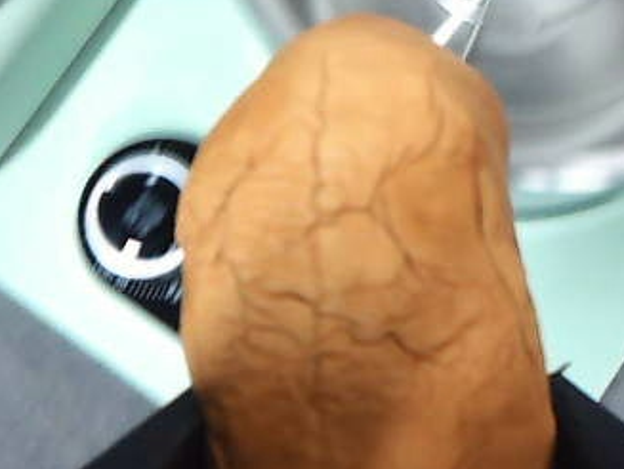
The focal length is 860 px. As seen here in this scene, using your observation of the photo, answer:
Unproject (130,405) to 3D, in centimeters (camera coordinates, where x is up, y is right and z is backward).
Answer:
(-6.0, -6.3, -31.2)

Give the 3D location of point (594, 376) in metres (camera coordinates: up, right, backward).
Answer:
(-0.041, 0.082, -0.247)

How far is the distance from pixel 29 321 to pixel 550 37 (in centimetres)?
20.5

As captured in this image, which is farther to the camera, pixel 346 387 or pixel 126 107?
pixel 126 107

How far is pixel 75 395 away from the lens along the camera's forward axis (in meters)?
0.314

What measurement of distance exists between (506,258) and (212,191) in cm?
4.0

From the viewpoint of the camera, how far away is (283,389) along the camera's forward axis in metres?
0.107

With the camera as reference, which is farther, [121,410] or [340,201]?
[121,410]

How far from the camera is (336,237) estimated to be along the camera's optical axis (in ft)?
0.354

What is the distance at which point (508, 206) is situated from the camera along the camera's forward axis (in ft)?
0.389

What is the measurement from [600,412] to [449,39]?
154 mm

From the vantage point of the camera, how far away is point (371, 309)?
0.106m

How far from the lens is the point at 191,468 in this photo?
0.107 m

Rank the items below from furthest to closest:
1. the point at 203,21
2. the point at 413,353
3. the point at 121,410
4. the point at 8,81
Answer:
the point at 121,410, the point at 203,21, the point at 8,81, the point at 413,353

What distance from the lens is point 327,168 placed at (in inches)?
4.33

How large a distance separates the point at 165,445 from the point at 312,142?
1.62 inches

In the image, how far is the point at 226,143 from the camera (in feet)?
0.389

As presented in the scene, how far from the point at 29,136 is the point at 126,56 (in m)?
0.037

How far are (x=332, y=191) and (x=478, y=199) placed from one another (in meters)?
0.020

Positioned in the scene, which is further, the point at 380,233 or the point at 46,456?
the point at 46,456

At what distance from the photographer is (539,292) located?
249 mm

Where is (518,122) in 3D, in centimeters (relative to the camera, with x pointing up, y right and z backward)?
(2.6, 4.7, -19.3)

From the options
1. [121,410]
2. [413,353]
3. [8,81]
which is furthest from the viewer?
[121,410]
